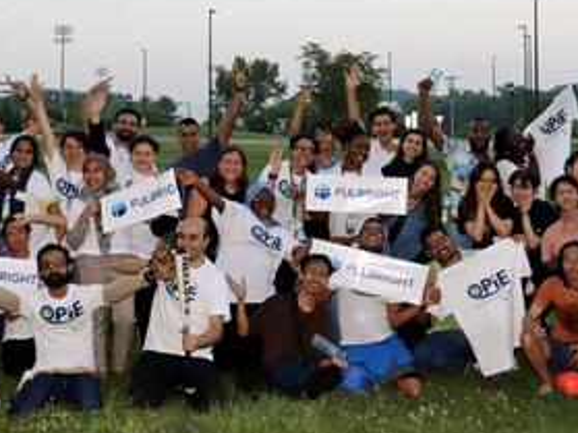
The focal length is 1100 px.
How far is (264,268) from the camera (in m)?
11.2

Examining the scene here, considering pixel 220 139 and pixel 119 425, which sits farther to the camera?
pixel 220 139

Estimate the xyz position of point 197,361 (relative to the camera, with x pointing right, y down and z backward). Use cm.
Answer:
(-83, 132, -996)

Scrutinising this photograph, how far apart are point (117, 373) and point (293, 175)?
2883 millimetres

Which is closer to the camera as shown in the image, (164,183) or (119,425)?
(119,425)

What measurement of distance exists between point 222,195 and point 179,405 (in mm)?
2530

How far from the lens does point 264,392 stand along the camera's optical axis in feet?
33.7

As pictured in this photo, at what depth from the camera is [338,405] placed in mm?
9833

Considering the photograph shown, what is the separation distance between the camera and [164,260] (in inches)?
382

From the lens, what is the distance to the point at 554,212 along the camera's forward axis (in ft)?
38.1

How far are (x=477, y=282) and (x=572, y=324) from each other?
102 centimetres

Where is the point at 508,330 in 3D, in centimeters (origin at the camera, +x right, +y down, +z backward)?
(219, 114, -1095)

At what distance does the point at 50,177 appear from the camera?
38.8 ft

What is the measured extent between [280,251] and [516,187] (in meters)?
2.59

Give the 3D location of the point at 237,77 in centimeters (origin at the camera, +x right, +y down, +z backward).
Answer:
(-58, -154, -1218)

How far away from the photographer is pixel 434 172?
38.8 ft

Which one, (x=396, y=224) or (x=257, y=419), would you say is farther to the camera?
(x=396, y=224)

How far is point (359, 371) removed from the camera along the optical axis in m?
10.6

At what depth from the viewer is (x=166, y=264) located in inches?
382

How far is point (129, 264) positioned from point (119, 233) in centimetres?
42

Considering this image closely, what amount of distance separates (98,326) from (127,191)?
4.61 feet
